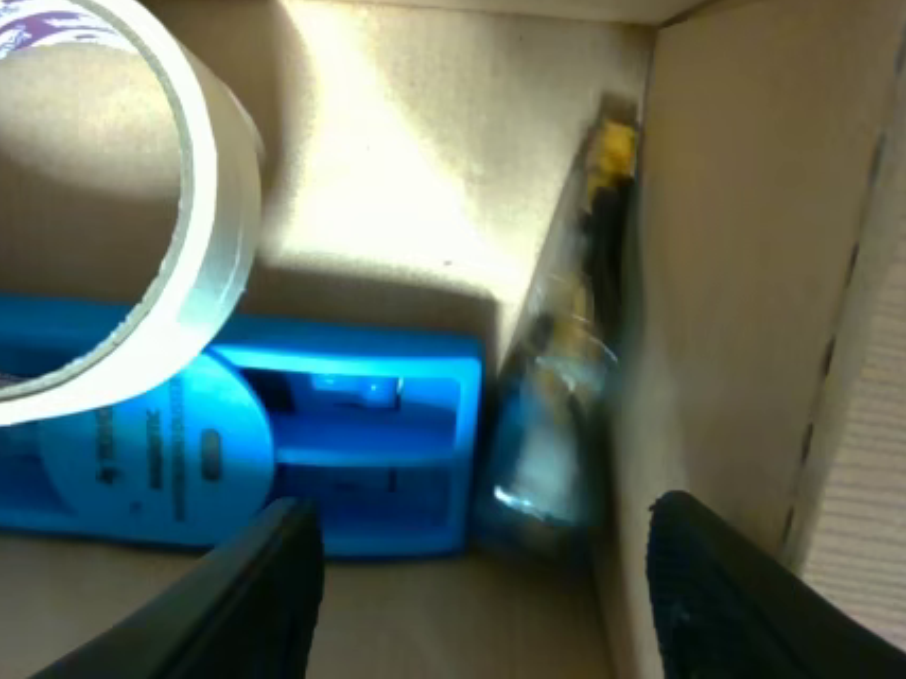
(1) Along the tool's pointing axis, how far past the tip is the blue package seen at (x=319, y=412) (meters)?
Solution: 0.061 m
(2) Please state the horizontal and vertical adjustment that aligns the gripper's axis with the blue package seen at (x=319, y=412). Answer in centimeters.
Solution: left by 3.7 cm, down by 2.0 cm
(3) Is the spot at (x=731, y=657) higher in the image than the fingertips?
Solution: no
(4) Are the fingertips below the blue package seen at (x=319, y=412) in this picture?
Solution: yes
